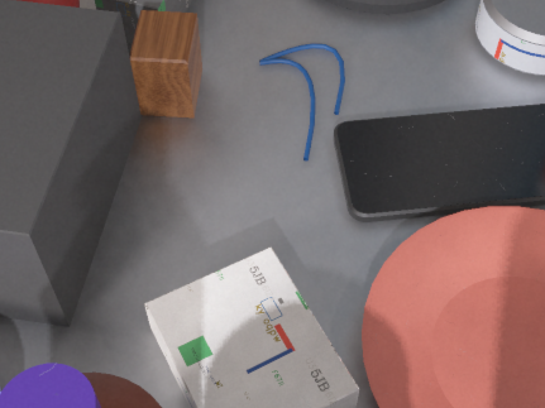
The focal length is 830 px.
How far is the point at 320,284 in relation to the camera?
1.514 feet

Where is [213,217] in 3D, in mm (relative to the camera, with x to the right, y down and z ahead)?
(-35, 8, 488)

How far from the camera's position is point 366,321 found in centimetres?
42.7

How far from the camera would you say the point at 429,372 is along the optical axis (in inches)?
16.73

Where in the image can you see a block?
(167,63)

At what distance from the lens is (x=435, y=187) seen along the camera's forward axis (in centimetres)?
49.0

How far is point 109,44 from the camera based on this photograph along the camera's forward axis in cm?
44.8

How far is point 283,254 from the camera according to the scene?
0.473 m

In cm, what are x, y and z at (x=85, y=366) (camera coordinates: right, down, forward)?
(-9.7, 8.5, 43.4)

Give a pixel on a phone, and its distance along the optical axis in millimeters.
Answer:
(463, 162), 501 millimeters

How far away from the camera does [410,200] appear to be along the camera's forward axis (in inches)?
19.07

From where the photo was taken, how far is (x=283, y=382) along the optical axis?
39.8 centimetres

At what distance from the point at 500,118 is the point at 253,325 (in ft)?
0.720
